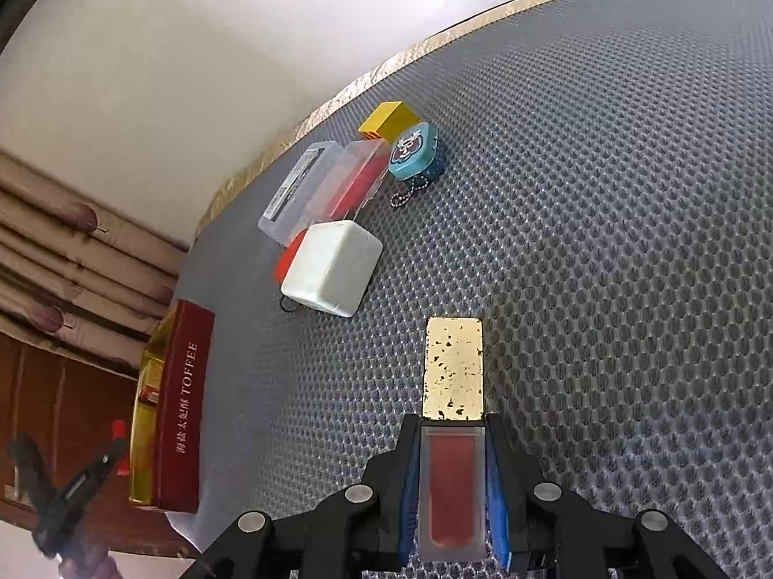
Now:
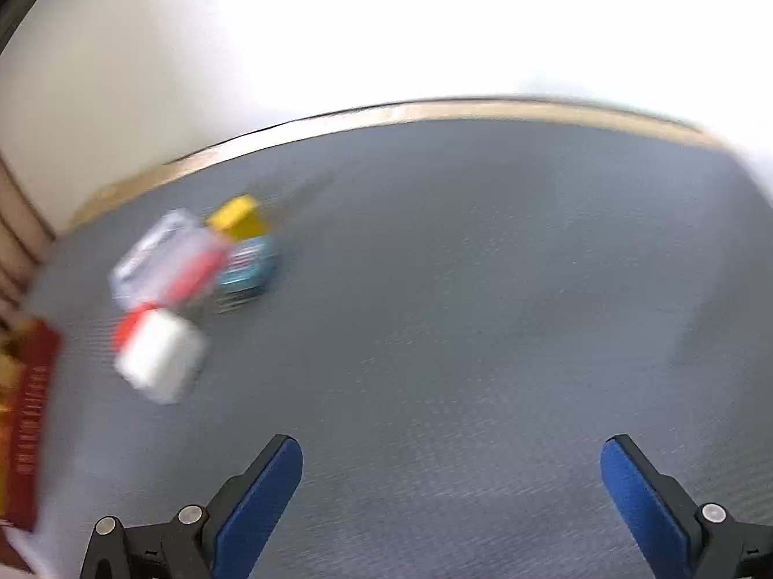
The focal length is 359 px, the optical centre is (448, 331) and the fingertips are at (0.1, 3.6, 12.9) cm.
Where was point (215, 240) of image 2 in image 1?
[369, 144]
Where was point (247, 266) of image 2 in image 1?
[412, 150]
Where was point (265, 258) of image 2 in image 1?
[429, 139]
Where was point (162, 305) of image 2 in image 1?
[323, 221]
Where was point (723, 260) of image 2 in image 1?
out of view
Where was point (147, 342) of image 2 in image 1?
[315, 258]
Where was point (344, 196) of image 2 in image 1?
[491, 80]
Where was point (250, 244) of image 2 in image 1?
[409, 133]
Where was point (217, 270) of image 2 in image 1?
[379, 167]
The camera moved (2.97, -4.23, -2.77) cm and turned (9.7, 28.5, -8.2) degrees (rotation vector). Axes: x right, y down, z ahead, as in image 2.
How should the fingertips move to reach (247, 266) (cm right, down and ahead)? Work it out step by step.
Same point in image 1: (412, 150)
Lens distortion: too large to triangulate
Depth ~ 20.6 cm
Right of the camera ~ -13.2 cm
Down from the camera ~ -4.2 cm
Offset = (right, down, depth) - fingertips = (-13.2, -4.2, 20.6) - (0.1, 3.6, 12.9) = (-13.3, -7.8, 7.7) cm
Between the fingers? no
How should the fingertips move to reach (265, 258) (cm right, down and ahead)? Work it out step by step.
Same point in image 1: (429, 139)
Lens distortion: too large to triangulate
Depth ~ 22.1 cm
Right of the camera ~ -12.6 cm
Down from the camera ~ -5.0 cm
Offset = (right, down, depth) - fingertips = (-12.6, -5.0, 22.1) - (0.1, 3.6, 12.9) = (-12.7, -8.6, 9.2) cm
Between the fingers? no
